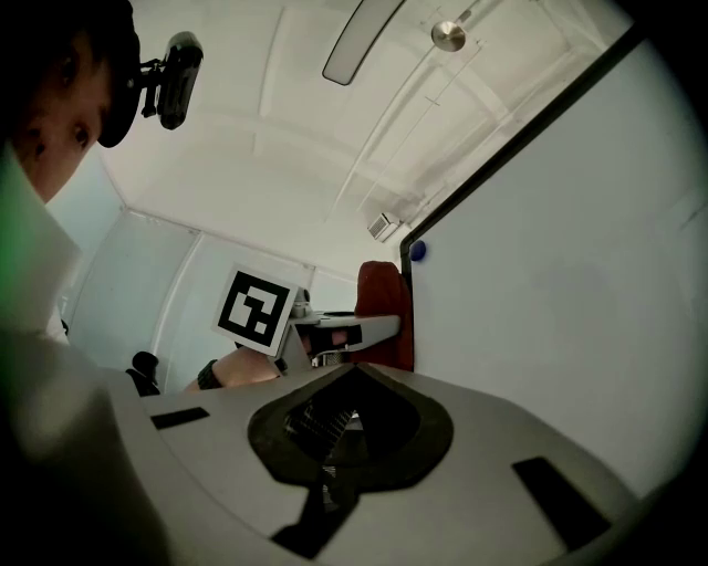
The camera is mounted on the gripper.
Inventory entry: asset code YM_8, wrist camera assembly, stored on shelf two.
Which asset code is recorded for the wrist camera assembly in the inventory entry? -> The recorded asset code is YM_8.
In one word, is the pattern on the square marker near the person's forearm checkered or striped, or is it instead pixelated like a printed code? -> Pixelated
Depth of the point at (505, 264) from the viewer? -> Approx. 10.6 centimetres
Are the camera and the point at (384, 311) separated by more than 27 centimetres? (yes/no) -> No
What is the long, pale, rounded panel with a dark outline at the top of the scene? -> Most likely a ceiling light
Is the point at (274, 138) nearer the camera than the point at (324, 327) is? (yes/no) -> No
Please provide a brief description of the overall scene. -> The view is a wide, tilted one of a pale room, with a large, plain, light-coloured surface on the right. A person wearing dark headgear looks in from the upper left, and a forearm extends towards a grey device in the middle. Part of a grey and black gripper fills the lower portion of the view.
